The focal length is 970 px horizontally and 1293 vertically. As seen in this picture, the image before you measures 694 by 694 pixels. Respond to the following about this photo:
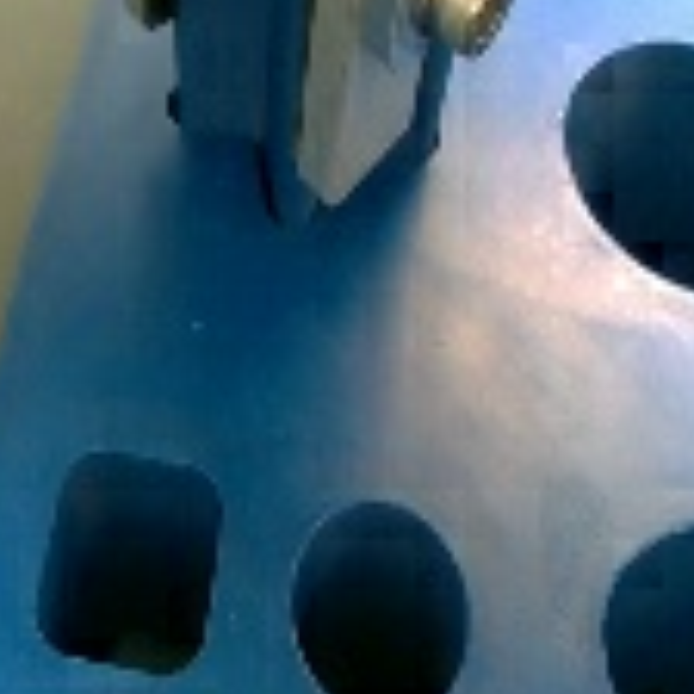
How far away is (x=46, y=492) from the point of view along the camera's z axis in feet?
0.423

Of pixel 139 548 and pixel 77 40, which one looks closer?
pixel 139 548

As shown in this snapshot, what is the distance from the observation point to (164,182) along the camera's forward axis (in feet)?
0.504

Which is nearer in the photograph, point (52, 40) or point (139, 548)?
point (139, 548)

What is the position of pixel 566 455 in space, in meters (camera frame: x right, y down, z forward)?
(0.029, 0.011, 0.140)

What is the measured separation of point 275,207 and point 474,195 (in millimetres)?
32

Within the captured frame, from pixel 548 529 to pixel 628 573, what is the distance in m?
0.011

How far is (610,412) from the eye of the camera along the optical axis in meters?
0.144

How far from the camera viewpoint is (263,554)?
0.421 feet

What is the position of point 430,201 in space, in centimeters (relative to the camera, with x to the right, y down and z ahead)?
(1.3, -1.7, 15.7)

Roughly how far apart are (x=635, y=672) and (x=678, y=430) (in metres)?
0.030

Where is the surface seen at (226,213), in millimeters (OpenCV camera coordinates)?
(-19, -16, 151)

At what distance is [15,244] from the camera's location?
209mm

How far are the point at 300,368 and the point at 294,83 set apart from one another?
3.1 centimetres

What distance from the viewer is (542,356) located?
0.147 metres

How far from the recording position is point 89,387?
0.136 metres

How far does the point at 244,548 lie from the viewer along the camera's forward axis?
5.05 inches

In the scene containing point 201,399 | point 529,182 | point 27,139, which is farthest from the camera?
point 27,139

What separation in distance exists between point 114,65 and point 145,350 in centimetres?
4.8

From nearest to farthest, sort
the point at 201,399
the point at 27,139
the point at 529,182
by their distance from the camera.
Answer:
the point at 201,399, the point at 529,182, the point at 27,139

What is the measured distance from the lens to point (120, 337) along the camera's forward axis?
0.461ft

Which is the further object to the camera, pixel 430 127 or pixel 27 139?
pixel 27 139

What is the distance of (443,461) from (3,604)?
61mm
